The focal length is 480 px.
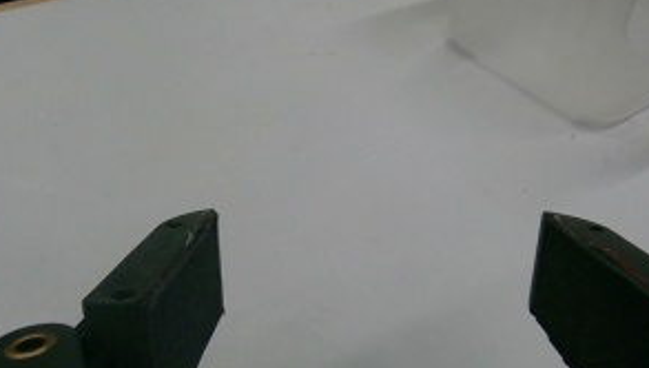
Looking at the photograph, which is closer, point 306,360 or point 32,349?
point 32,349

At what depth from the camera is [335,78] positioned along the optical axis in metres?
0.370

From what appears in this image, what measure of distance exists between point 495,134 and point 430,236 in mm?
101

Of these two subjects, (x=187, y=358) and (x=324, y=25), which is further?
(x=324, y=25)

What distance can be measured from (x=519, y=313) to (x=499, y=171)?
0.099 metres

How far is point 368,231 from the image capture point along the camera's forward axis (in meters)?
0.269

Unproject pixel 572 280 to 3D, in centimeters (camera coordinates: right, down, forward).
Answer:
(4.7, 1.8, 8.8)

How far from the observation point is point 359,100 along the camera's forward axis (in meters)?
0.350

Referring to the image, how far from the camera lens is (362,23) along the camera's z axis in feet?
1.390

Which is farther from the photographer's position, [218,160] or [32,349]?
[218,160]

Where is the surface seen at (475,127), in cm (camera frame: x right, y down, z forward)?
(10.3, -3.8, 32.9)

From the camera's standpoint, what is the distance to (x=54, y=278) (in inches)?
8.95

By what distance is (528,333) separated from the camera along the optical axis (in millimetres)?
225

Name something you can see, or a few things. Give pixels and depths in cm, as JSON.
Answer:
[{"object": "tray", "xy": [572, 25], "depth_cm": 30.3}]

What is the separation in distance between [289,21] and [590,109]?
25.1 cm

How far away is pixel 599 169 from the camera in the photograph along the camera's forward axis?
0.301 m

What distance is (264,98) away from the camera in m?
0.353

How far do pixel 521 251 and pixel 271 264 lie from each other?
0.136 m
